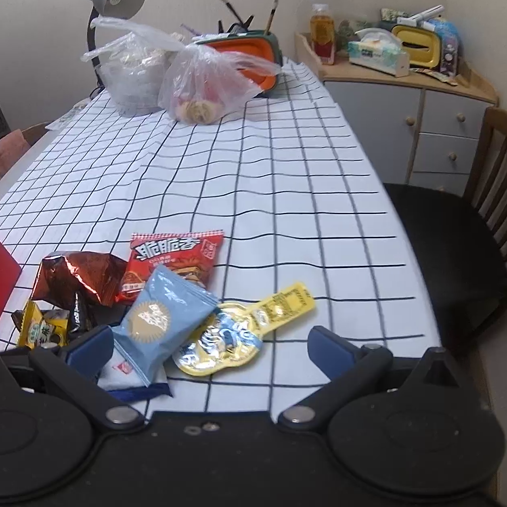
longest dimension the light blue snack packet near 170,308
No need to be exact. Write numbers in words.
three inches
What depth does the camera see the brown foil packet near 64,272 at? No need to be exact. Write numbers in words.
ten inches
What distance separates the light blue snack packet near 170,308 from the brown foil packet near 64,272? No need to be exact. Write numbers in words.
four inches
